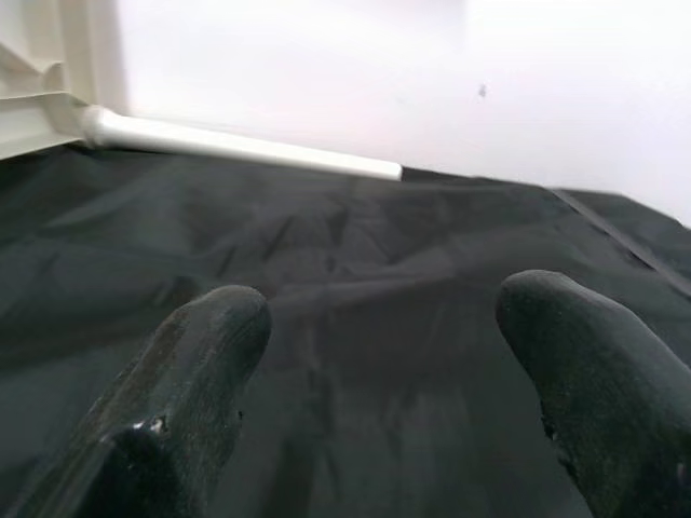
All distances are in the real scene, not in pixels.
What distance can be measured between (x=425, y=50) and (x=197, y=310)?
461 mm

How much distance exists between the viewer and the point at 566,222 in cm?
42.6

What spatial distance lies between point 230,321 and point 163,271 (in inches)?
7.63

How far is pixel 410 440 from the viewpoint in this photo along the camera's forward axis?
158 mm

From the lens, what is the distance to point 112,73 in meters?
0.478

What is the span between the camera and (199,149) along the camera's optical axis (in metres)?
0.479

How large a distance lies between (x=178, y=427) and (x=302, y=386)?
4.77 inches

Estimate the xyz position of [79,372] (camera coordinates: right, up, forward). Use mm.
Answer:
(-102, -46, 168)

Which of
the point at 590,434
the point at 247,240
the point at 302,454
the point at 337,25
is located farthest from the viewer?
the point at 337,25

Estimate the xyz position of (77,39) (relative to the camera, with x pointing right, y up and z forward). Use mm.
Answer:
(-281, 225, 456)

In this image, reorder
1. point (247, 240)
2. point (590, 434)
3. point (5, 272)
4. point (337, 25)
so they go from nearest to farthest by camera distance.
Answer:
1. point (590, 434)
2. point (5, 272)
3. point (247, 240)
4. point (337, 25)

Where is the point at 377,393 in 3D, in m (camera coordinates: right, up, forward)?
(0.013, -0.057, 0.178)

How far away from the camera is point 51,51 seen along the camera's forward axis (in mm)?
444

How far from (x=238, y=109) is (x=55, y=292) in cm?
32.8

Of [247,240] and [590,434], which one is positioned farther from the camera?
[247,240]

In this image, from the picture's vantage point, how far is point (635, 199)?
0.509 m

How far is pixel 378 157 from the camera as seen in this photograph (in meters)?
0.502

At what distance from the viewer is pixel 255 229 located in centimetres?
33.0

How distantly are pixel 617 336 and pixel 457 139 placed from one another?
17.83 inches

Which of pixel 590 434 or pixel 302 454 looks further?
pixel 302 454

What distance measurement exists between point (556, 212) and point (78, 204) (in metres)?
0.437

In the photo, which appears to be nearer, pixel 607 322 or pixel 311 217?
pixel 607 322

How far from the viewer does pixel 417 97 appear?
1.564 feet
